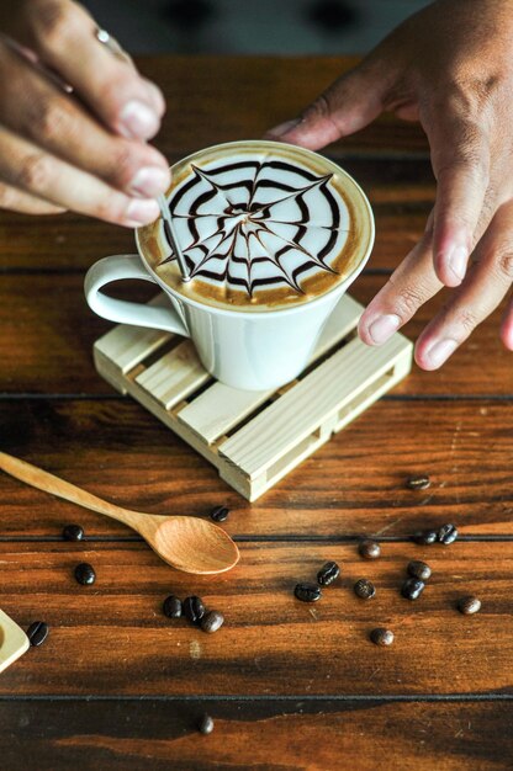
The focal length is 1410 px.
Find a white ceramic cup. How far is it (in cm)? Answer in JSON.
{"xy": [226, 328], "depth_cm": 57.0}
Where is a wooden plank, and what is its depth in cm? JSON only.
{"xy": [308, 404], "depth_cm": 61.6}
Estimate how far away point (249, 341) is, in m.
0.578
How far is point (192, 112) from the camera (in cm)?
74.4
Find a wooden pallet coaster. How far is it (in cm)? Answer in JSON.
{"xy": [254, 415], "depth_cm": 63.7}
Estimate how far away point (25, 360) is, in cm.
65.4
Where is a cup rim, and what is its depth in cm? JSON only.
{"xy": [276, 309], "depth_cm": 55.8}
